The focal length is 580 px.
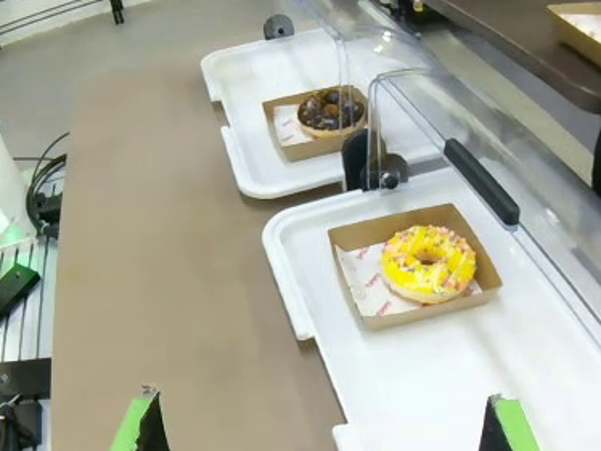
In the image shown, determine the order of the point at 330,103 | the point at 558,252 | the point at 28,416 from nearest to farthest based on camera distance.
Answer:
the point at 558,252
the point at 28,416
the point at 330,103

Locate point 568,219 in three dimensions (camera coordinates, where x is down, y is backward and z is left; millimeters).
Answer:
(-5, -370, -183)

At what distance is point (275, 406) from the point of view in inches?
19.73

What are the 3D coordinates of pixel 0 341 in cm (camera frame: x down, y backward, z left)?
(17.1, -78.4, 45.0)

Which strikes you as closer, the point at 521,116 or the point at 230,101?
the point at 230,101

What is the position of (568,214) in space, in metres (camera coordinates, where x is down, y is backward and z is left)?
(-0.009, -0.375, -0.185)

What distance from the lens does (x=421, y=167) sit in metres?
0.693

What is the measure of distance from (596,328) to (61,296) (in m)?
0.561

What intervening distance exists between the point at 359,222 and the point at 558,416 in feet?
0.938

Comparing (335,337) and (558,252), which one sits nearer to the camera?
(558,252)

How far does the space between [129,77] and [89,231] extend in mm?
456

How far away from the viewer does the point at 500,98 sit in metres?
2.526

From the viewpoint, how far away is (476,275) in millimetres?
561

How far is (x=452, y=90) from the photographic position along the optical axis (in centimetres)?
52.8

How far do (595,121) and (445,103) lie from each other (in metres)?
2.215

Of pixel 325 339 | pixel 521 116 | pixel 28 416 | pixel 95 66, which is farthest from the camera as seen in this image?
pixel 95 66

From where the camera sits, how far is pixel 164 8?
374.0 cm

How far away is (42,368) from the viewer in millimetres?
725

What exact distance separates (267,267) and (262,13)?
10.117ft

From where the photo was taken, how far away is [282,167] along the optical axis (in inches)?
29.58

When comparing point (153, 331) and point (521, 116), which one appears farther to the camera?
point (521, 116)

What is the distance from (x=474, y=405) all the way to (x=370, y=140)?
0.306 meters

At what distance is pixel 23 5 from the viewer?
3.673 metres
